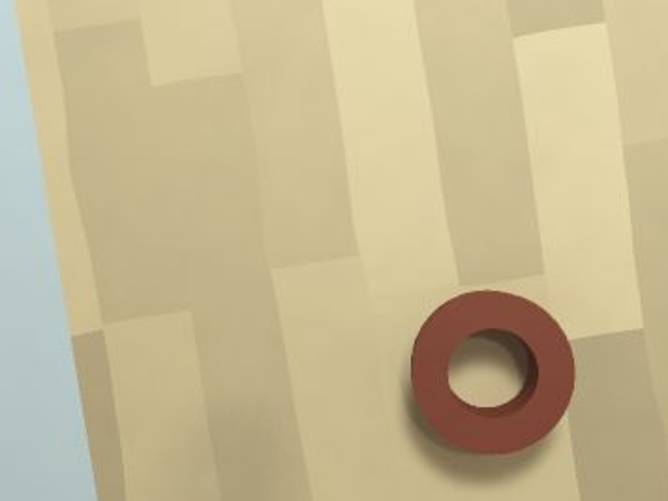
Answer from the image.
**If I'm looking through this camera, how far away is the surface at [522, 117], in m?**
Roughly 0.26 m.

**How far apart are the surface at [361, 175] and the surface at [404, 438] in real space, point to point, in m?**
Roughly 0.10 m.

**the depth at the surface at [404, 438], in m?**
Roughly 0.26 m.

